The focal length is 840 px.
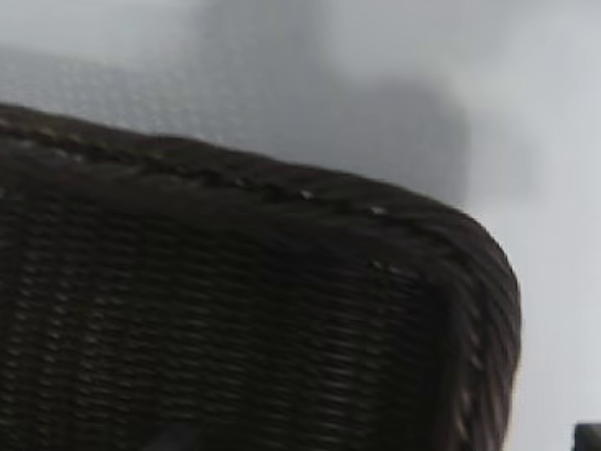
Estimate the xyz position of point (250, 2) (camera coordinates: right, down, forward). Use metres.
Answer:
(-0.019, -0.087, 0.338)

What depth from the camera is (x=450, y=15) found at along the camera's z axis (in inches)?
12.24

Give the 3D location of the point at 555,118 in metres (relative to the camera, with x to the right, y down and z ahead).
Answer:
(0.091, -0.038, 0.296)

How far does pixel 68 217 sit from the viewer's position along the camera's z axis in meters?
0.36

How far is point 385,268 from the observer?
30.9cm

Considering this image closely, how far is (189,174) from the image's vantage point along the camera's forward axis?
0.24m

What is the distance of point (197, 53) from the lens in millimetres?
344

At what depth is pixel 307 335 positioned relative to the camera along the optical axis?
31.8cm

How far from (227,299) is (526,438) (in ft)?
0.41

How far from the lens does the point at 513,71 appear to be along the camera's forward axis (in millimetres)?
302

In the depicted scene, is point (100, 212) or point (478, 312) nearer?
point (478, 312)

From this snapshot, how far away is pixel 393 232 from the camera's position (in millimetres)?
211

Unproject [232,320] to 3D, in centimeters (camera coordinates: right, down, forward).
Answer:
(-2.6, 3.7, 32.8)

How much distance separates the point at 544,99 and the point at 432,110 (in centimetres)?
4.0

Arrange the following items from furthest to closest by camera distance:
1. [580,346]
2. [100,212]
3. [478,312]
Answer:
1. [100,212]
2. [580,346]
3. [478,312]

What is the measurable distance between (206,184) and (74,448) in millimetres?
167

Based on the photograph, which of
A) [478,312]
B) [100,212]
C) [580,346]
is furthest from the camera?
[100,212]

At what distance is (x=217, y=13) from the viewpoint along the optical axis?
0.34m

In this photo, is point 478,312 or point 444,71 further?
point 444,71

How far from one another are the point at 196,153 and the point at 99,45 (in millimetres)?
143

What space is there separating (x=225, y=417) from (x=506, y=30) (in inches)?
7.07

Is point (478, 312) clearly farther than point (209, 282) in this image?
No

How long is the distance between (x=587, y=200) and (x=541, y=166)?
2.0cm
